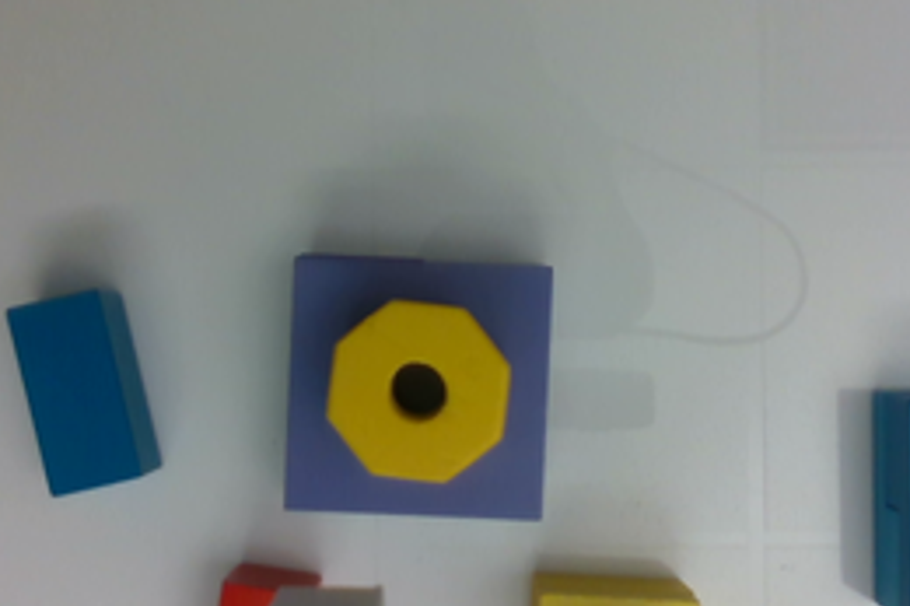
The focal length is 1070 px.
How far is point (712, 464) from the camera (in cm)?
36.0
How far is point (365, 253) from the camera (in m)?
0.360
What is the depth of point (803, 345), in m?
0.359
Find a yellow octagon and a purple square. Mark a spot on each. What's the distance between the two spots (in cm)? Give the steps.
Yellow octagon: at (418, 394), depth ≈ 32.1 cm
Purple square: at (512, 313), depth ≈ 33.1 cm
Difference across the image ≈ 3.8 cm
Depth difference = 33.1 - 32.1 = 1.0 cm
Straight-line distance = √(difference across the image² + depth difference²) = √(3.8² + 1.0²) = 3.9 cm
